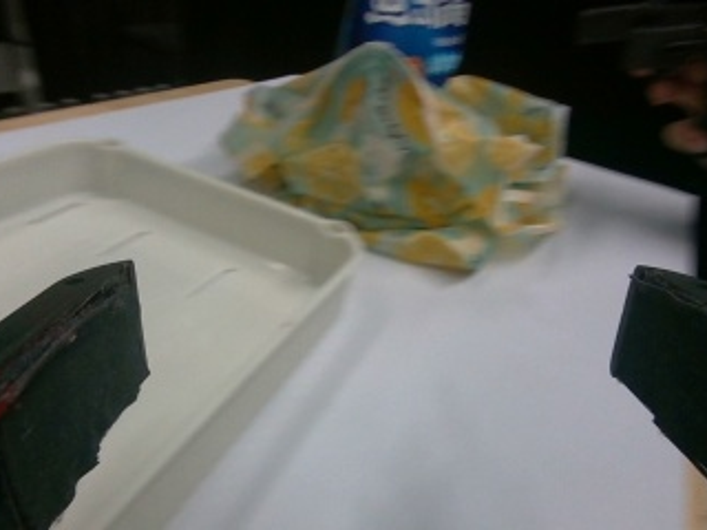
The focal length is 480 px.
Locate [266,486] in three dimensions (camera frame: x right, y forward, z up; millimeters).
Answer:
(-31, 168, -79)

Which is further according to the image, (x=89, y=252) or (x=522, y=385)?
(x=89, y=252)

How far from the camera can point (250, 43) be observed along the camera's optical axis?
1418 mm

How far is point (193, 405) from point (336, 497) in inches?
2.69

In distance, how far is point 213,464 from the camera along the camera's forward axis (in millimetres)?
169

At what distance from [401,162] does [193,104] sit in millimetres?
315

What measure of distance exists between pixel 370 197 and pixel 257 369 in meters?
0.150

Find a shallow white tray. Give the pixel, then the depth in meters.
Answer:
(230, 279), 0.261 meters

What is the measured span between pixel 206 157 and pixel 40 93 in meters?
1.545

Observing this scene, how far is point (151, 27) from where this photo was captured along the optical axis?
1.669 meters

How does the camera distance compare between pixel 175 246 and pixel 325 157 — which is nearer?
pixel 175 246

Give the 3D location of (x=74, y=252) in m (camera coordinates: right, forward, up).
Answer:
(-0.154, 0.255, 0.007)

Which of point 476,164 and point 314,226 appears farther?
point 476,164

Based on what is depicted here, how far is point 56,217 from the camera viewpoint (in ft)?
0.915

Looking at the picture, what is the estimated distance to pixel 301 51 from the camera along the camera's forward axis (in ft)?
4.572

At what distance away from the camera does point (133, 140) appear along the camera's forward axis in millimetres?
401

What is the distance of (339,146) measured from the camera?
296 millimetres

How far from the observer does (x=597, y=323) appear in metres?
0.288
